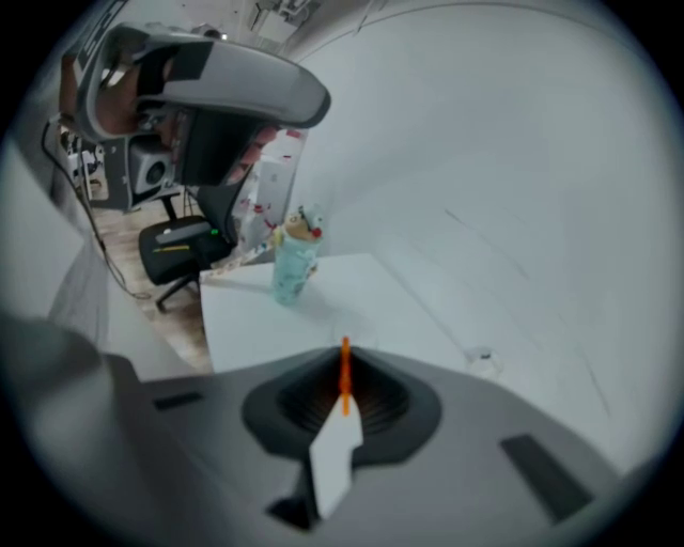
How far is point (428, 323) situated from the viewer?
1.601 ft

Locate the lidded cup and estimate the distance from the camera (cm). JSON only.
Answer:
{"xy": [294, 258], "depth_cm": 26.7}

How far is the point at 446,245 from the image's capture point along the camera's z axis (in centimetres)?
46.0

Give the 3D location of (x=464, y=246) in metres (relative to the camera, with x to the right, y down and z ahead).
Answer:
(0.362, -0.068, 0.417)

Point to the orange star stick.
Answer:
[344, 375]

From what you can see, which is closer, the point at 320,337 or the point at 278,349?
the point at 278,349

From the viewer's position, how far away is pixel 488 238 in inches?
14.11

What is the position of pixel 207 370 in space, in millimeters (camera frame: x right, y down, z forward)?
(-801, 598, 686)

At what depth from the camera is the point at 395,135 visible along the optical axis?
515mm

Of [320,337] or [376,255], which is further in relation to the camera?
[376,255]

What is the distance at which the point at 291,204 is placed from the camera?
1.279 metres

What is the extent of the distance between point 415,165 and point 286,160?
1.060m

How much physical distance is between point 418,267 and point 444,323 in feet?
0.704

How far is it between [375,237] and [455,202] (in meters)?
0.340

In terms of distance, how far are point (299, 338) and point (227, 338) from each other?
0.451 ft

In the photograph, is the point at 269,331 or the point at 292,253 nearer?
the point at 292,253

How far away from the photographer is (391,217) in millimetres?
603

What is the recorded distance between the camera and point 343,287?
0.461m

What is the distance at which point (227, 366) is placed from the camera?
207 millimetres
